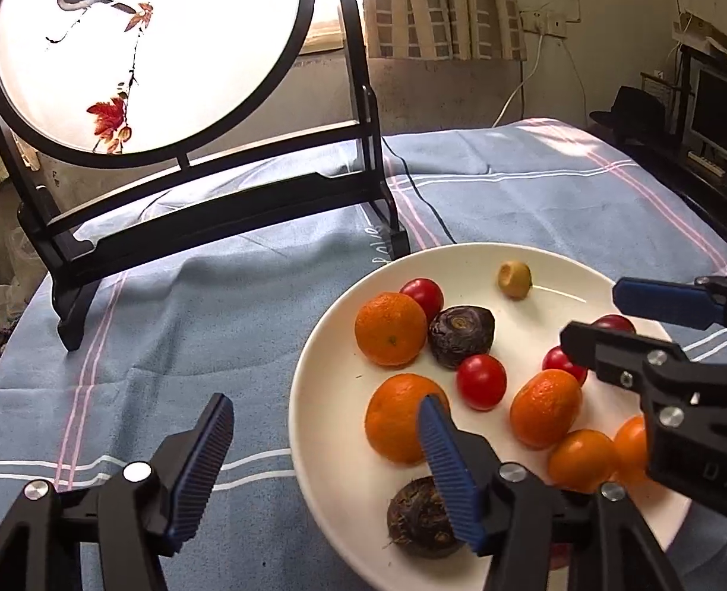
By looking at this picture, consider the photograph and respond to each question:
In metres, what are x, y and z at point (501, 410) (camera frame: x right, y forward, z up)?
(0.084, 0.200, -0.067)

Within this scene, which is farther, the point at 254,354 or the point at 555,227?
the point at 555,227

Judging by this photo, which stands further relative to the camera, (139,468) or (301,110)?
(301,110)

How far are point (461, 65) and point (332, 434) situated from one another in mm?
1066

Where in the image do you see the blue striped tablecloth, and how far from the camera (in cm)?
(187, 335), 27.3 cm

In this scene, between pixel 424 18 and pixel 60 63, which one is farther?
pixel 424 18

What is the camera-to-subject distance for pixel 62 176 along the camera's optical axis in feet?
2.618

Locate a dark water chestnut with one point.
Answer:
(416, 520)

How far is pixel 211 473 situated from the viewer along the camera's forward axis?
0.285ft

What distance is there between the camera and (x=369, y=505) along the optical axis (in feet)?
0.525

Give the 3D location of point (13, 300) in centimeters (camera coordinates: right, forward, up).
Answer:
(-102.6, 70.6, 0.0)

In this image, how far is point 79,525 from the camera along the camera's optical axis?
0.052 metres

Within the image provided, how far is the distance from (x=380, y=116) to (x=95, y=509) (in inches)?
42.31

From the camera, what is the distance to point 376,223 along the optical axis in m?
0.361

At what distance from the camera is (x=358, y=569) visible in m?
0.119

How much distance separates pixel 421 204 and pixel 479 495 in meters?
0.353

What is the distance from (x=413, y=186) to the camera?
0.425 meters

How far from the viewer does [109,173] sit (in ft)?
2.776

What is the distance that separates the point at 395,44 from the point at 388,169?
1.708ft
